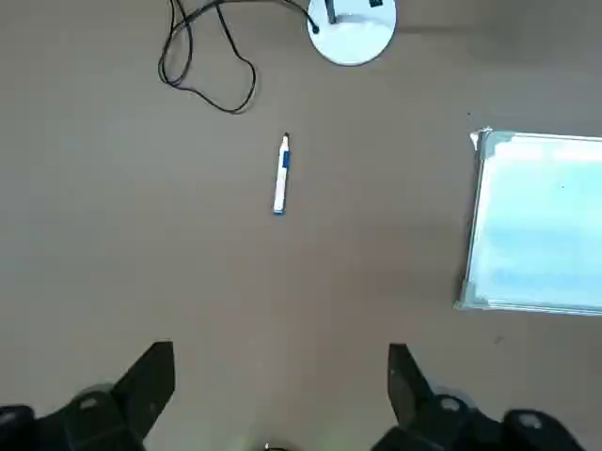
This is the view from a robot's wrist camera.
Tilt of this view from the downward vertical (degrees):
7°
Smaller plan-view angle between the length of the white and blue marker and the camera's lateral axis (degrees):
84°
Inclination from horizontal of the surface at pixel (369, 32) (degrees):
1°
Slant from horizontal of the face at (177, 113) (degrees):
0°
